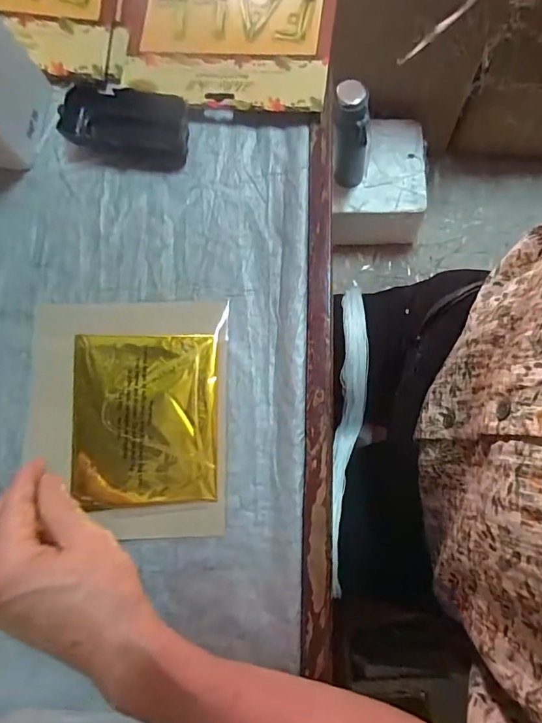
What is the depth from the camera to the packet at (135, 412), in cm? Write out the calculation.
Opposite edges: (141, 336), (141, 507)
True size parallel to the image plane ≈ 14.1 cm
Size in pixels = 507 - 336 = 171 px
Focal length ≈ 450 px
Distance from the camera = focal length * true size / size in pixels = 450 * 14.1 / 171 = 37.1 cm
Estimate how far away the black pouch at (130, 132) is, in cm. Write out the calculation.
Opposite edges: (58, 119), (188, 138)
True size parallel to the image plane ≈ 12.0 cm
Size in pixels = sqrt((188 - 58)^2 + (138 - 119)^2) = 131 px
Distance from the camera = focal length * true size / size in pixels = 450 * 12.0 / 131 = 41.2 cm
